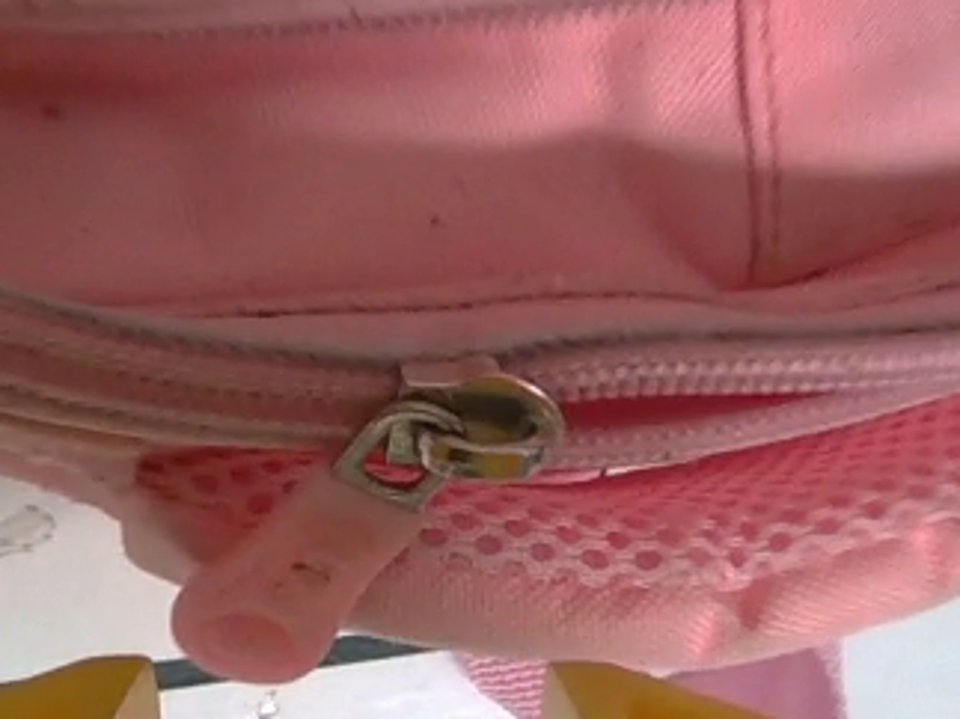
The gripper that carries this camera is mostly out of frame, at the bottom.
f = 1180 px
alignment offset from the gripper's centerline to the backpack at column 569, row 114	0.8 in to the right; 1.5 in up
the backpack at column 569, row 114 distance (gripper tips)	2.2 in
